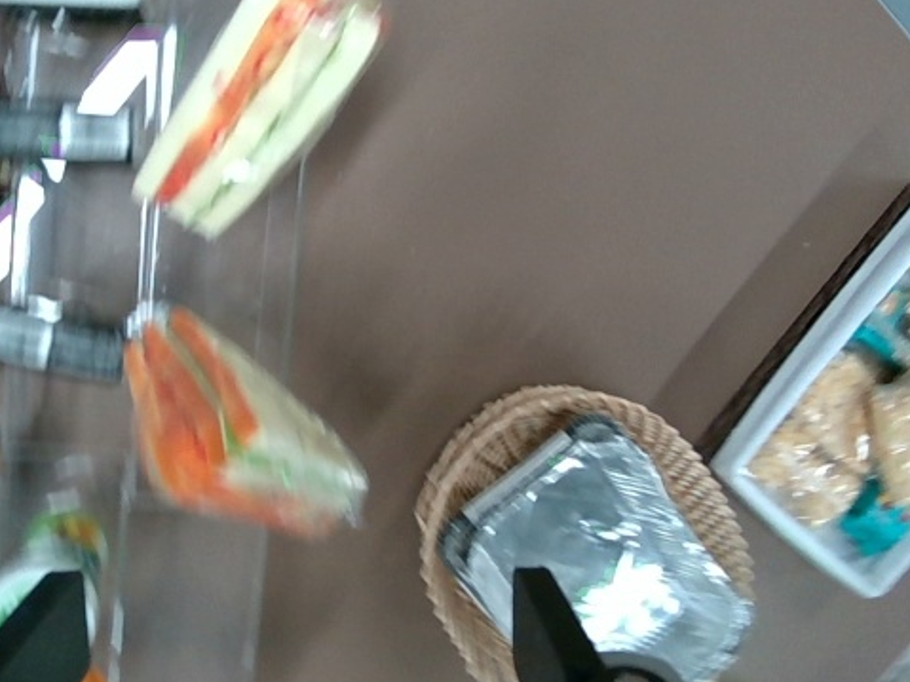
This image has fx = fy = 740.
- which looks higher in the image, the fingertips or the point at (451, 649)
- the fingertips
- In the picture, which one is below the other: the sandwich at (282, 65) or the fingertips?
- the fingertips
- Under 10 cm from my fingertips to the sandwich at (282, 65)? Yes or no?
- no
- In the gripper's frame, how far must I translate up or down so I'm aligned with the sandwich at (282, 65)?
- 13.7 cm up
